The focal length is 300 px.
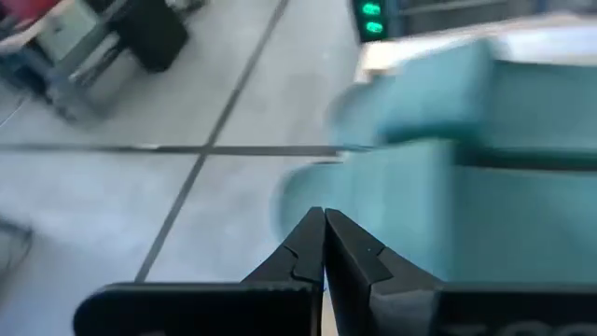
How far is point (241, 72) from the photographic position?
8.051 ft

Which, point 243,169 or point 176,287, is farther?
point 243,169

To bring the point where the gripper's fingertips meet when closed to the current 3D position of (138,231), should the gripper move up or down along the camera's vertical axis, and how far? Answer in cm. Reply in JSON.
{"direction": "down", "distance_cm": 34.9}

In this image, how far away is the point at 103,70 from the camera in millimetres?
2924

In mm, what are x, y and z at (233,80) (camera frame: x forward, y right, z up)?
(2423, -538, 723)

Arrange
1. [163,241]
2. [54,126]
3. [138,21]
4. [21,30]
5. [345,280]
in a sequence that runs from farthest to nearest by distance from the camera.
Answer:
[54,126]
[138,21]
[21,30]
[163,241]
[345,280]

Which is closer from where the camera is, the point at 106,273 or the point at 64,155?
the point at 106,273

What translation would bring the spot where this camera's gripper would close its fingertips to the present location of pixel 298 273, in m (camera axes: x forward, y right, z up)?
(-0.049, -0.011, -0.002)

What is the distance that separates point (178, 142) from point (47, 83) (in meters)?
1.566

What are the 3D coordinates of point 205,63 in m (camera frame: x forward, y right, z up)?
(2.766, -0.873, 0.991)

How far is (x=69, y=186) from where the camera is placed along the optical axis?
2.391 metres

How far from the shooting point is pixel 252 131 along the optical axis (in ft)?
6.496

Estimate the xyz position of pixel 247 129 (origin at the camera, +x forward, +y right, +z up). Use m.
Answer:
(2.009, -0.352, 0.276)

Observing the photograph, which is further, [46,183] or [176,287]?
[46,183]

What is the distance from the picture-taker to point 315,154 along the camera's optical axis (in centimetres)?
167.1

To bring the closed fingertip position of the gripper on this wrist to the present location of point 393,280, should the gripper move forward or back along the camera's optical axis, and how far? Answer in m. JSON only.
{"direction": "back", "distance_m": 0.051}

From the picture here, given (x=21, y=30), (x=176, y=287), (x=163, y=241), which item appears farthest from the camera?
(x=21, y=30)

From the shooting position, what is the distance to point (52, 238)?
2.071m

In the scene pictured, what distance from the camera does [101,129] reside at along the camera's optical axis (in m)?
2.764

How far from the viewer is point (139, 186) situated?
206.4 centimetres

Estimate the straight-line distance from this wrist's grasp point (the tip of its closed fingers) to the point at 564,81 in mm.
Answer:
226

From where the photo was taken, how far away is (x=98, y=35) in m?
2.735

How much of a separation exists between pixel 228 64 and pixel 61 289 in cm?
198.4

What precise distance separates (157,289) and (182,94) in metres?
2.824

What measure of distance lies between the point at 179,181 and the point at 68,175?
1.295m

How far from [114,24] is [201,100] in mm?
1149

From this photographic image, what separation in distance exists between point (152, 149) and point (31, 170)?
1.502 meters
